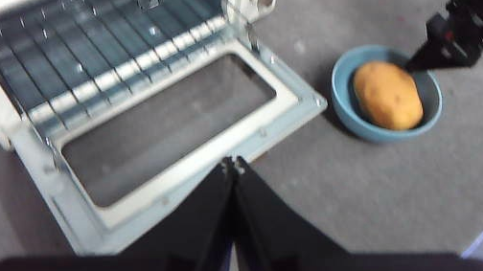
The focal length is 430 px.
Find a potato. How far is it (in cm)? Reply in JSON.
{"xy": [385, 89], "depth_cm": 48.7}
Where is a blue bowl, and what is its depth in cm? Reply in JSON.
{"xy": [347, 108], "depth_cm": 47.3}
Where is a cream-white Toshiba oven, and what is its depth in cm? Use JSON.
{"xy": [155, 97], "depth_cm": 52.9}
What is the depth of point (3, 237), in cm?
42.4
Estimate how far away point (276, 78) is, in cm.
54.1
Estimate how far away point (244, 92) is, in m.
0.542
